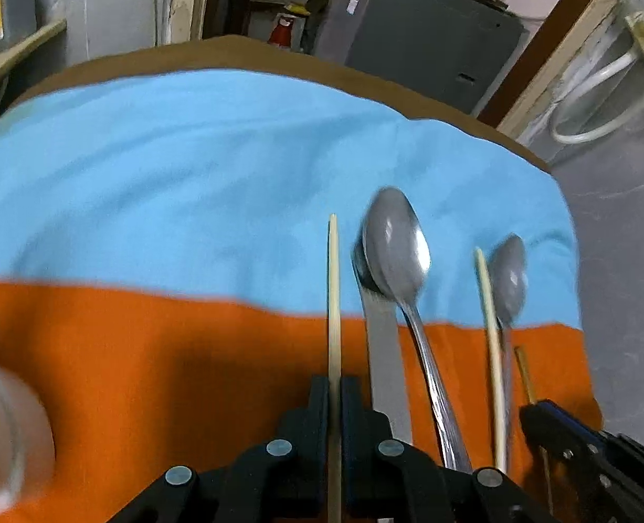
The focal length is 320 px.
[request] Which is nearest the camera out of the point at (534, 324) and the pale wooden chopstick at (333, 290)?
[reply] pale wooden chopstick at (333, 290)
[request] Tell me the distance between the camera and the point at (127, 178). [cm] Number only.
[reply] 13.2
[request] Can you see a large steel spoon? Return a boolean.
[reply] true
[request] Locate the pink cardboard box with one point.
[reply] can't see any pink cardboard box
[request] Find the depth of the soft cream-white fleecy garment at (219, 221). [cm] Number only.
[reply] soft cream-white fleecy garment not found
